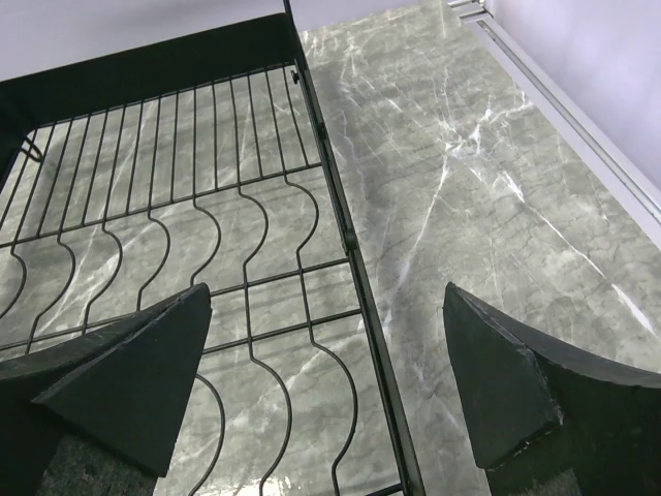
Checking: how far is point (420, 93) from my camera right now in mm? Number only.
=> 375
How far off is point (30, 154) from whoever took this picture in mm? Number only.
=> 388
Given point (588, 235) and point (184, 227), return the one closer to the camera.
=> point (588, 235)
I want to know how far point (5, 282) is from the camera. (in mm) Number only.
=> 312
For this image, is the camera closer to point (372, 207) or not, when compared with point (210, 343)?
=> no
